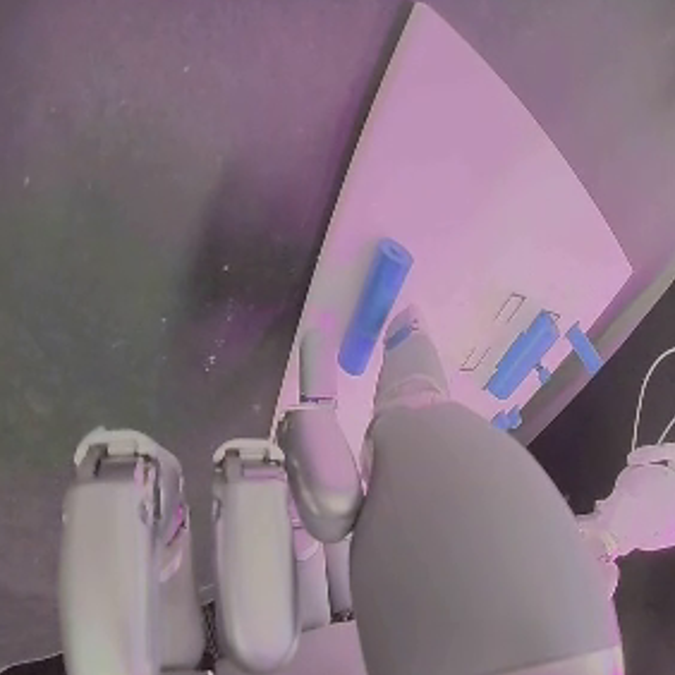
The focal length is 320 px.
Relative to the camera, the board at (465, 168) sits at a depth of twelve centimetres.
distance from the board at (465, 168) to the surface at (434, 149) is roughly two centimetres
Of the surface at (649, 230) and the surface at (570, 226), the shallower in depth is the surface at (570, 226).
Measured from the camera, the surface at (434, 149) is eleven centimetres away.
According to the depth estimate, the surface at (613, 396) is fifty-six centimetres from the camera.
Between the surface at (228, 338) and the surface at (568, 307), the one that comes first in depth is the surface at (228, 338).
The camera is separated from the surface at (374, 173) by eleven centimetres.
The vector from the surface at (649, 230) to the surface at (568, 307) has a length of fourteen centimetres.
